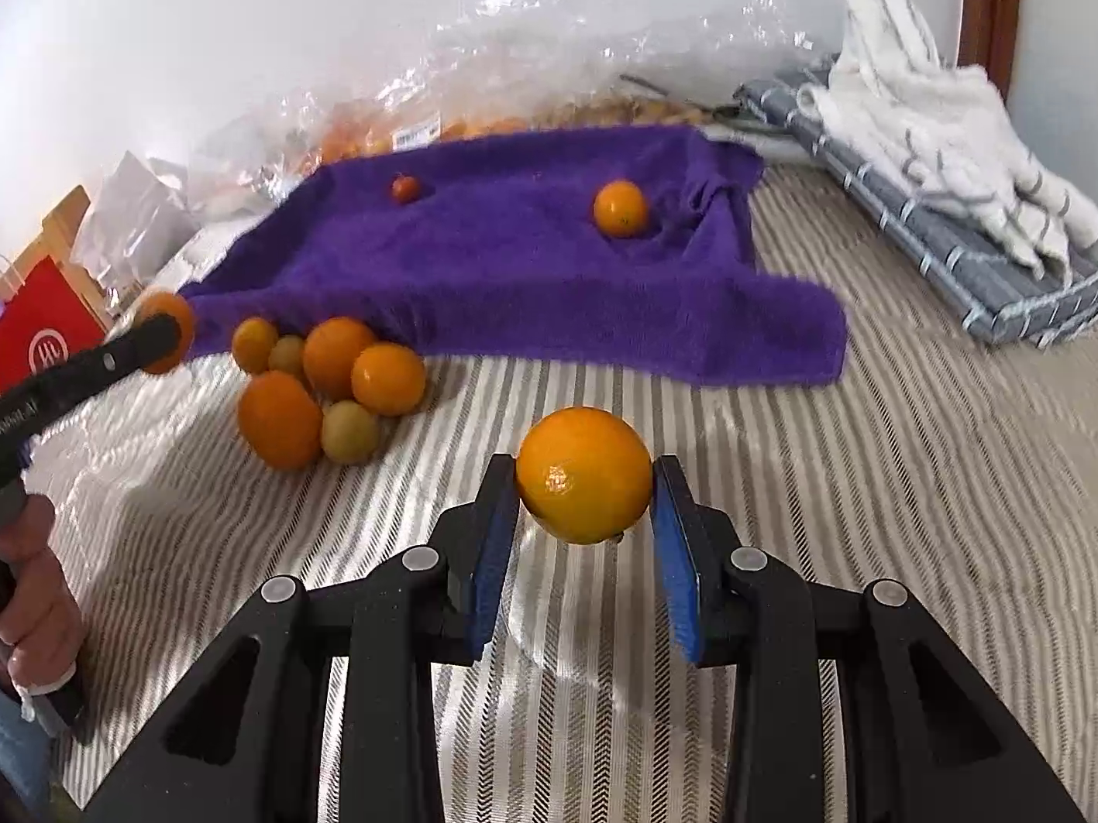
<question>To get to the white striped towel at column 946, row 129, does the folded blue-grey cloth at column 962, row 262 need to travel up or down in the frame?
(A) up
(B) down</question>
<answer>(A) up</answer>
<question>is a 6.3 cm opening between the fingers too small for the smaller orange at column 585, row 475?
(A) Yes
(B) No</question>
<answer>(B) No</answer>
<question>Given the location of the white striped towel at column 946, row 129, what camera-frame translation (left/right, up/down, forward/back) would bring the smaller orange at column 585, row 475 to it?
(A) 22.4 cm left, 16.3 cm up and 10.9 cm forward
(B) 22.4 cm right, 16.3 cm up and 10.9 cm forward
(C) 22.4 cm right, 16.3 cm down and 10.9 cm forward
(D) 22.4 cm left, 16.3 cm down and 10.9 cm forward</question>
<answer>(B) 22.4 cm right, 16.3 cm up and 10.9 cm forward</answer>
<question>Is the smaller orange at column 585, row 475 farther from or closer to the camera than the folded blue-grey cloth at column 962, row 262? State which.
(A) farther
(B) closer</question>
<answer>(B) closer</answer>
